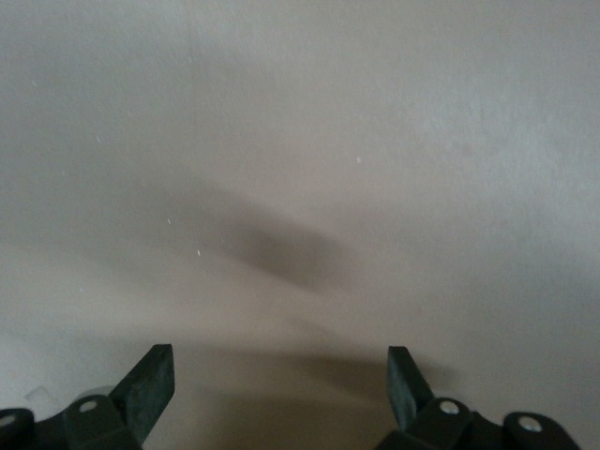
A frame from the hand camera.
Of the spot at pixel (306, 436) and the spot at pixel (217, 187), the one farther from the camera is the spot at pixel (306, 436).
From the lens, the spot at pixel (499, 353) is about 23 cm away.
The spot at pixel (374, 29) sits 18 cm from the camera.
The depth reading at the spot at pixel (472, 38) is 18 cm.
